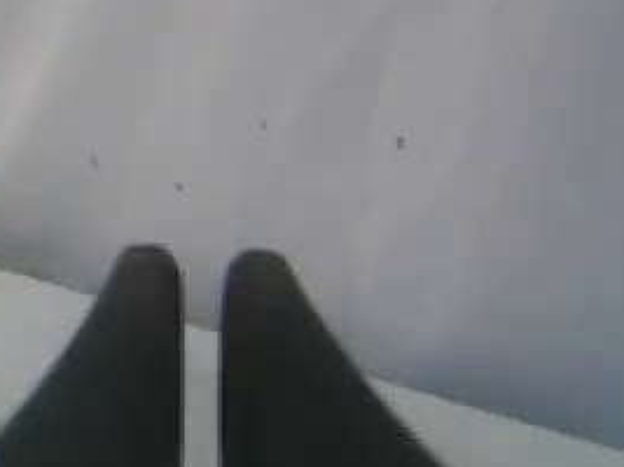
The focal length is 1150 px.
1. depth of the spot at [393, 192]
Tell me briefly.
Maybe 807 millimeters.
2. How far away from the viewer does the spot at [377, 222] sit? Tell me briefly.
Close to 823 millimeters.
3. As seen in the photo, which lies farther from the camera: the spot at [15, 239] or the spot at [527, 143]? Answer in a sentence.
That would be the spot at [15, 239].
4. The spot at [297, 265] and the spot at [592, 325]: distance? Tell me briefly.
roughly 203 millimeters
